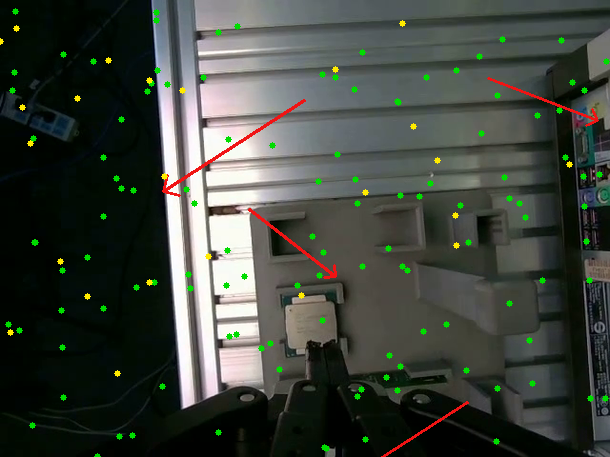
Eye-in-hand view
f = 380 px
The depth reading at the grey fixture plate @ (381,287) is 33.5cm.
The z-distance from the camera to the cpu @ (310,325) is 31.9cm.
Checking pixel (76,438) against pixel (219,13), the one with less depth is pixel (219,13).
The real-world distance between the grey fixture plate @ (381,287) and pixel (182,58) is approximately 27.2cm.
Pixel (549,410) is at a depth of 34.6cm.
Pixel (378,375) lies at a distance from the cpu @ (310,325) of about 7.8cm.
